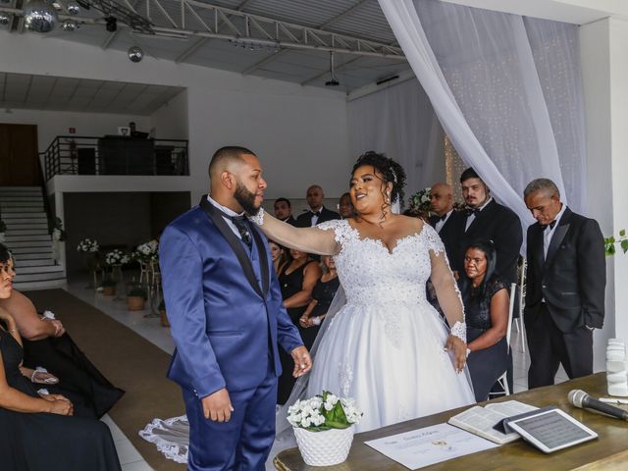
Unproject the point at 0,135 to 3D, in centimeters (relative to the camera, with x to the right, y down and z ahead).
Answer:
(-936, -297, 1803)

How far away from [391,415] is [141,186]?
44.1 ft

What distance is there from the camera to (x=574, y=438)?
74.3 inches

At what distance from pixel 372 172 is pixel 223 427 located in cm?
128

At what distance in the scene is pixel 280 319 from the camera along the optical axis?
2596mm

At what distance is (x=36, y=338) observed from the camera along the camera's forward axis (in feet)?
12.7

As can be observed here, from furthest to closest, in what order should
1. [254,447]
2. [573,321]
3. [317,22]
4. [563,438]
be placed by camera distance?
[317,22], [573,321], [254,447], [563,438]

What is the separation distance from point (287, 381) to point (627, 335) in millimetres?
2644

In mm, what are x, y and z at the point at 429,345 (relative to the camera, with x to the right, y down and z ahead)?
(531, 508, 2779)

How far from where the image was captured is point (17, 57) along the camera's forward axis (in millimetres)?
13352

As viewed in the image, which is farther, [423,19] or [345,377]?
[423,19]

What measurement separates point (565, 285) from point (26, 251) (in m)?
15.6

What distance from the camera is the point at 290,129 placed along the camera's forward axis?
53.1ft

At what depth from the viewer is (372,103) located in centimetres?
1522

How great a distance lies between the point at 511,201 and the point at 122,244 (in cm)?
1688

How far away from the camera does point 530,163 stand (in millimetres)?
4125

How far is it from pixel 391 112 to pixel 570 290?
36.7 ft

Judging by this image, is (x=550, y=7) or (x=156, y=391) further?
(x=156, y=391)

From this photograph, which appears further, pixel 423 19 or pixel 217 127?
pixel 217 127

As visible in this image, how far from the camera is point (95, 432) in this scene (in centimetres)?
282

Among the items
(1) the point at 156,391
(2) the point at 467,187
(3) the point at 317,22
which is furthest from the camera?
(3) the point at 317,22

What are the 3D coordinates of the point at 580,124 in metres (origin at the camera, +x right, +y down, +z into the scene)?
(2.00, -0.84, 4.54)

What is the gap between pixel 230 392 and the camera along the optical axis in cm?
233
